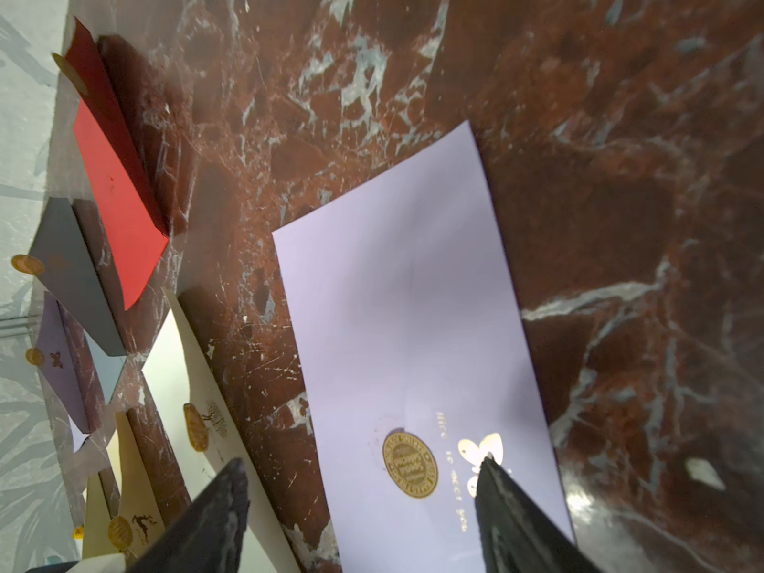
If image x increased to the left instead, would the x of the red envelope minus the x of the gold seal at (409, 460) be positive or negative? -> Positive
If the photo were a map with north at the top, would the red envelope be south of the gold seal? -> No
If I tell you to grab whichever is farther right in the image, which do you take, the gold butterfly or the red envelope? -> The gold butterfly
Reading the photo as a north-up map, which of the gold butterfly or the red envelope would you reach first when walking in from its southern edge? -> The gold butterfly
